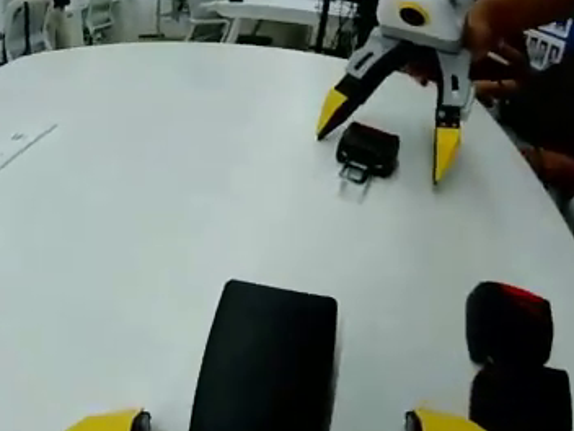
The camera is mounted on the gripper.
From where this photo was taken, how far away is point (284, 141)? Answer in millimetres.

It's about 309 millimetres away.

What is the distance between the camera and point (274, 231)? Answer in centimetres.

Roughly 21.4 centimetres.

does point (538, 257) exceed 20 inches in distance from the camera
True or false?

False.

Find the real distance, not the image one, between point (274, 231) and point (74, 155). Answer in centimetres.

approx 20.0 centimetres

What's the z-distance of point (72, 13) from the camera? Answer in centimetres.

I'd say 243.1 centimetres.

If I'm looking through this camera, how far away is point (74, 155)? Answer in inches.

Close to 10.4 inches.

